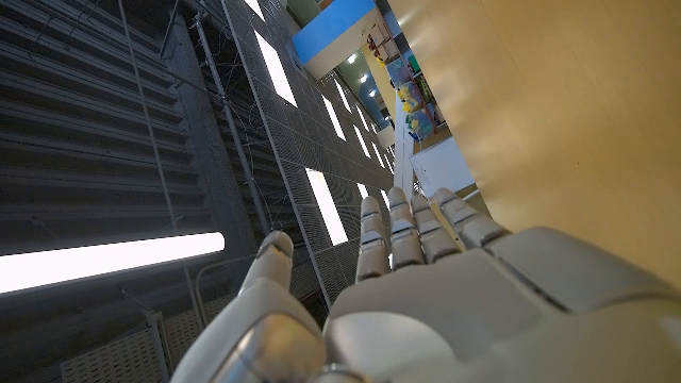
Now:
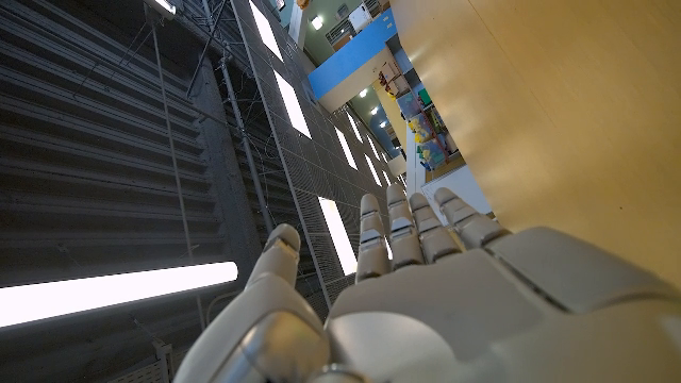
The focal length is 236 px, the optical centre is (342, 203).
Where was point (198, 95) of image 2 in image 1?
[172, 57]
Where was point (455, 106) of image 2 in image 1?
[443, 76]
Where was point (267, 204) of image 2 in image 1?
[253, 176]
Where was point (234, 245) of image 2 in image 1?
[220, 217]
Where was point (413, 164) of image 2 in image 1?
[401, 135]
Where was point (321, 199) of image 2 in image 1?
[309, 170]
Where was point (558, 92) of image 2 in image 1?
[532, 54]
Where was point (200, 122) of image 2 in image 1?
[176, 88]
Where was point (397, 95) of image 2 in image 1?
[386, 61]
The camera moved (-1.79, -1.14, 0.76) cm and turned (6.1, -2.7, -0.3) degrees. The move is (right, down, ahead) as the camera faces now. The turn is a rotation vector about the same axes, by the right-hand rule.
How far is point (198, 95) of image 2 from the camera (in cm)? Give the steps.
Same point in image 1: (172, 57)
Lens distortion: small, but non-square pixels can throw off triangulation
Depth by eye ≈ 333.3 cm
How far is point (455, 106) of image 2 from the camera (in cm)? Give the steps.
Same point in image 1: (443, 76)
Lens distortion: small, but non-square pixels can throw off triangulation
Depth by eye ≈ 81.7 cm
